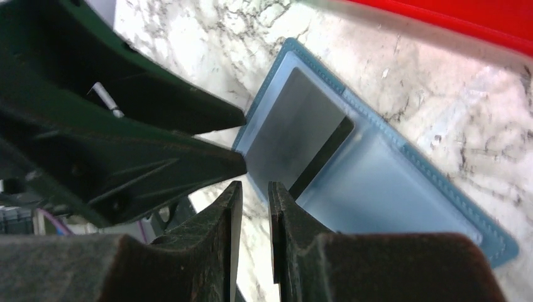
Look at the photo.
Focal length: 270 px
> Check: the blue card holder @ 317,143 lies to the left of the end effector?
no
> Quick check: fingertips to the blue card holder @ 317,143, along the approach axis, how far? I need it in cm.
2.9 centimetres
